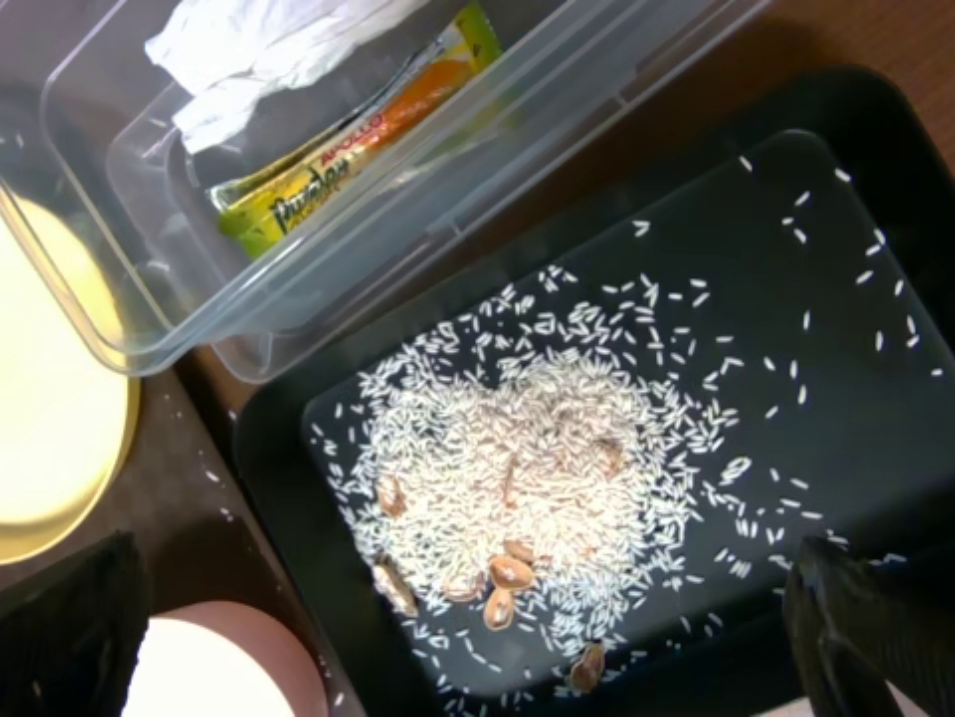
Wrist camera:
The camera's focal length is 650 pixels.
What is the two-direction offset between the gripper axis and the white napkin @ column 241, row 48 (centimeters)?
Aligning the claw with the white napkin @ column 241, row 48 in the end effector's frame takes 9.0 centimeters to the left and 7.6 centimeters up.
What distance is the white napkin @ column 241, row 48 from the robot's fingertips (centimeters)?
The fingertips are 24.7 centimeters from the white napkin @ column 241, row 48.
